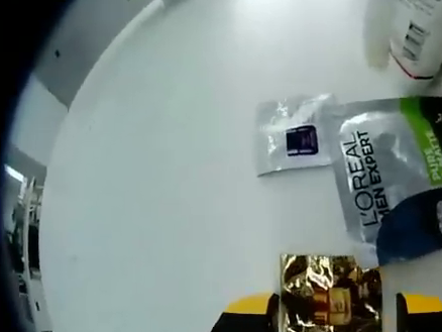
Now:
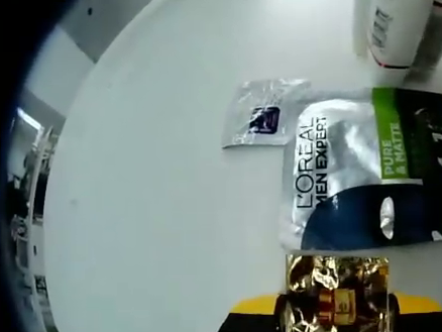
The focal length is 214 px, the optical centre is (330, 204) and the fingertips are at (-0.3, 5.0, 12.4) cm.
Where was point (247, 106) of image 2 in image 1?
[277, 128]
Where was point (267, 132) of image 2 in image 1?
[309, 153]
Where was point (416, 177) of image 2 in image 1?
out of view
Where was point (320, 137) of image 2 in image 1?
[367, 152]
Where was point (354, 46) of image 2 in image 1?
[367, 58]
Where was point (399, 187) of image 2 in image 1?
out of view
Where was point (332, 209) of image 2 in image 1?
[395, 221]
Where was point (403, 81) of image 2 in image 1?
[425, 89]
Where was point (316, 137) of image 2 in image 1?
[363, 153]
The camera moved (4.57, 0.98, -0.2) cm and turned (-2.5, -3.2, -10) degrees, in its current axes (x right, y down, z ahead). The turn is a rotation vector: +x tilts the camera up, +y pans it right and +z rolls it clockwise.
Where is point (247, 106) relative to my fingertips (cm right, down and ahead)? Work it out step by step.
Same point in image 1: (277, 128)
Lens distortion: too large to triangulate
Depth by eye ≈ 14.9 cm
Right of the camera ≈ -6.6 cm
Down from the camera ≈ -7.8 cm
From the fingertips = (right, down, depth) − fingertips = (-6.6, -7.8, 14.9) − (-0.3, 5.0, 12.4) = (-6.3, -12.8, 2.5) cm
Between the fingers? no
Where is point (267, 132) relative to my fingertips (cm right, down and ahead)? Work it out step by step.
Same point in image 1: (309, 153)
Lens distortion: small
Without the rotation = (309, 153) rotated by (2.5, 3.2, 10) degrees = (331, 141)
Parallax in x = 331 − 267 = 64 px
Pixels from centre = 331 − 330 = 1 px
Depth = (focal length × move right − pixels from centre × move ahead) / parallax = (214 × 4.57 − 1 × (-0.2)) / 64 = (977.98 − (-0.2)) / 64 = 978.18 / 64 = 15.3 cm
Right of the camera ≈ -4.8 cm
Down from the camera ≈ -5.5 cm
From the fingertips = (right, down, depth) − fingertips = (-4.8, -5.5, 15.3) − (-0.3, 5.0, 12.4) = (-4.5, -10.5, 2.9) cm
Between the fingers? no
